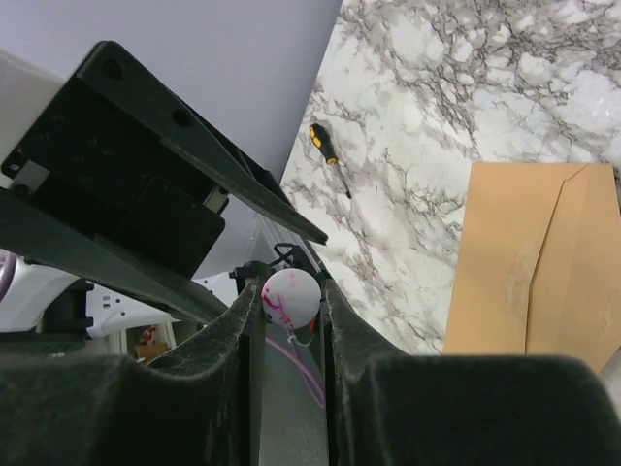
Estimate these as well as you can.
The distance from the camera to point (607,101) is 29.8 centimeters.
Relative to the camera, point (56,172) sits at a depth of 16.1 centimeters.
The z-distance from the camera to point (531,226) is 34.4 centimeters.
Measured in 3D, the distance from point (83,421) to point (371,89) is 57.2 centimeters.
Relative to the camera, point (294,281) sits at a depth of 12.5 centimeters.
